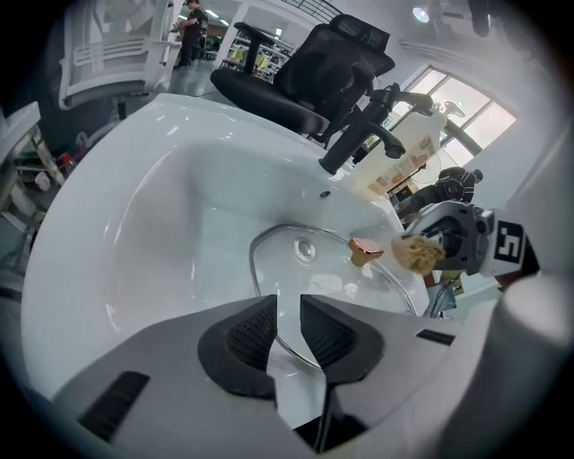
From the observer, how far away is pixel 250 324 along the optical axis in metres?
0.072

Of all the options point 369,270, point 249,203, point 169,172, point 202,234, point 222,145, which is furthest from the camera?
point 369,270

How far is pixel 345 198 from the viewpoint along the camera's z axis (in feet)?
0.895

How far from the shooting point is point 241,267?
203 millimetres

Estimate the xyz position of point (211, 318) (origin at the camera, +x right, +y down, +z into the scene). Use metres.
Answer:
(-0.045, 0.053, 0.064)

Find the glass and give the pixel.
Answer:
[305, 270]

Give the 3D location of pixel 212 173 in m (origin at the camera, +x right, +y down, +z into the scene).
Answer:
(-0.111, -0.080, 0.176)

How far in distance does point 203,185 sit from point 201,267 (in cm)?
12.0

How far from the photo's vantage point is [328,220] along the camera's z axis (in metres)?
0.311

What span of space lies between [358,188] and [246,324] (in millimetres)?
321

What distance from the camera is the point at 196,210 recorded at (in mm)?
184

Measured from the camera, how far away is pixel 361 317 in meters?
0.062

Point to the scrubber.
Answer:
(414,252)

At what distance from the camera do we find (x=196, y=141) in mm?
138

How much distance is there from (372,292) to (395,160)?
30.9 centimetres

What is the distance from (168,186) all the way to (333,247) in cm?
33.7

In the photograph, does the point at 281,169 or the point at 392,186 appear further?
the point at 392,186

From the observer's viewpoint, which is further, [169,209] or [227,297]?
[227,297]

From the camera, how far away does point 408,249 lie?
13.1cm
